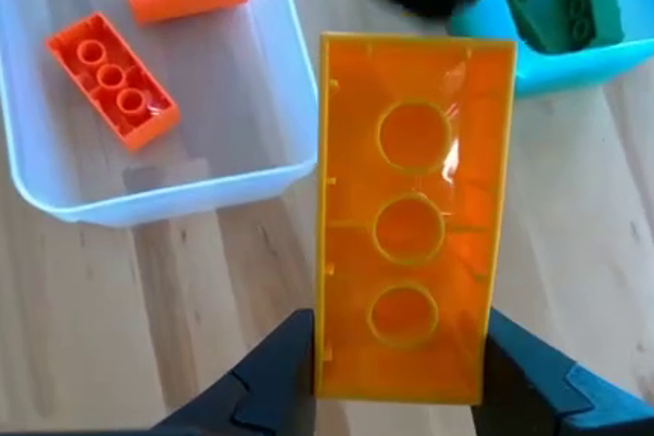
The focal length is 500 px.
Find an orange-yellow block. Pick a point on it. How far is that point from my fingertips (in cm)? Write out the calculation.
Where the fingertips would meet: pixel (385, 328), depth ≈ 10.9 cm
Orange-yellow block: pixel (415, 99), depth ≈ 9.5 cm
Ahead = object depth − fingertip depth = 9.5 − 10.9 = -1.4 cm
Right of the fingertips ≈ 0.4 cm
Down from the fingertips ≈ -4.6 cm
Straight-line distance = √(ahead² + right² + down²) = √((-1.4)² + 0.4² + (-4.6)²) = 4.8 cm
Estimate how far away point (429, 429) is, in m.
0.268
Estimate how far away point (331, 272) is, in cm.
10.1
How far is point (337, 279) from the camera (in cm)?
10.0
